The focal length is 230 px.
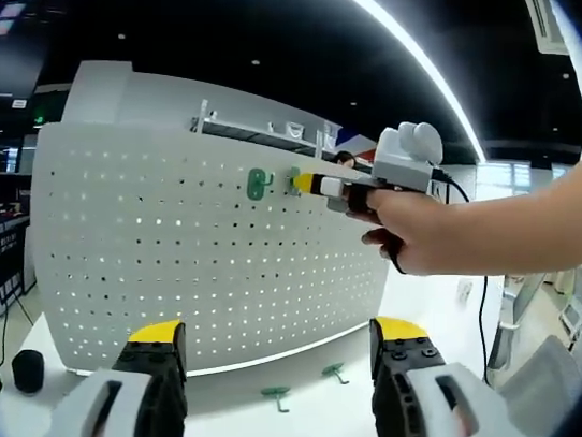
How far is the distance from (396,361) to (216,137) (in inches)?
11.57

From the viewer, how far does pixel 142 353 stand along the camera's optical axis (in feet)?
0.204

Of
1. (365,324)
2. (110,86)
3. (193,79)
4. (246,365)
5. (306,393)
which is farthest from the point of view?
(193,79)

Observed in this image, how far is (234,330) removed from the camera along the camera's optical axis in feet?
1.049

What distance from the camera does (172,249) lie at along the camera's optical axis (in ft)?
0.844

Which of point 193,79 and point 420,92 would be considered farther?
point 420,92

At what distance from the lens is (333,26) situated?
1645 mm

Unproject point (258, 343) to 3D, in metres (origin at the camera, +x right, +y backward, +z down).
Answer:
(-0.054, -0.349, 0.216)

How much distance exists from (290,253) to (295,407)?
0.821 ft

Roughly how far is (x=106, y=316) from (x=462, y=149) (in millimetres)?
5899

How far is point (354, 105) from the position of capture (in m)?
3.137

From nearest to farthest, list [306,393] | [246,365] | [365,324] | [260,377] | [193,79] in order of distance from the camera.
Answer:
[306,393], [260,377], [246,365], [365,324], [193,79]

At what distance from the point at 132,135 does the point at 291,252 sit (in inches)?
11.34

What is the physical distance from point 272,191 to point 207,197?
9.7 centimetres

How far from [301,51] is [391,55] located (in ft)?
3.486

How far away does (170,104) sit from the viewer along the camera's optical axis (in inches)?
88.64

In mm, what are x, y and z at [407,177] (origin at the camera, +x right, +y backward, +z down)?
(119, -207, -41)

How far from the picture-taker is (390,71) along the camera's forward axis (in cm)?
223.2

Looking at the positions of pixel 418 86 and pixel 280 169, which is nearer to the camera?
pixel 280 169

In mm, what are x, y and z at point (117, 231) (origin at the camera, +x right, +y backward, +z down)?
(-207, -214, 16)

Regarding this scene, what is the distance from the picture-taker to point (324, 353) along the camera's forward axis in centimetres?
40.5

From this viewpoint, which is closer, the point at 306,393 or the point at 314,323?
the point at 306,393

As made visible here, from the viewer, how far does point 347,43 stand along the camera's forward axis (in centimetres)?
187.7
